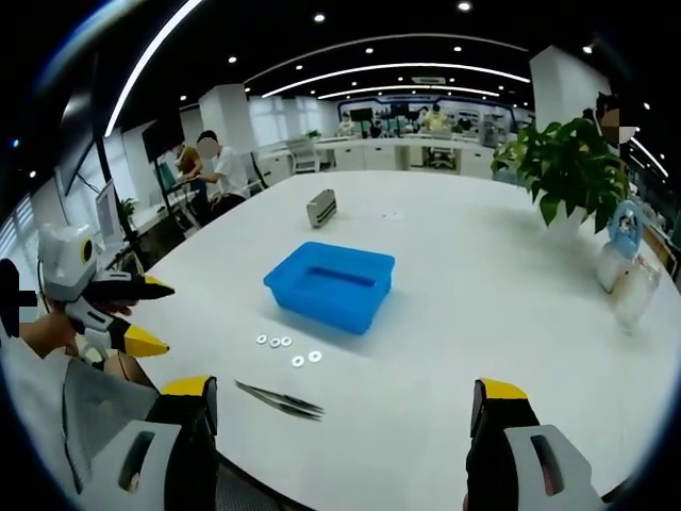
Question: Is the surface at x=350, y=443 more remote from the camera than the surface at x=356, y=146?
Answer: No

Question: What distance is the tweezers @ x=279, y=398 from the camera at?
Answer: It's 22.1 cm away.

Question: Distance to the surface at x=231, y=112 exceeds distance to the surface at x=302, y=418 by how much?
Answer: It's 238.8 cm deeper.

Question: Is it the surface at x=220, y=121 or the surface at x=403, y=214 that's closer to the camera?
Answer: Going with the surface at x=403, y=214.

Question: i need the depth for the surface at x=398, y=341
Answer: Approximately 26.9 cm.

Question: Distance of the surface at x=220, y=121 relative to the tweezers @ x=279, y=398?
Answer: Roughly 387.3 cm.

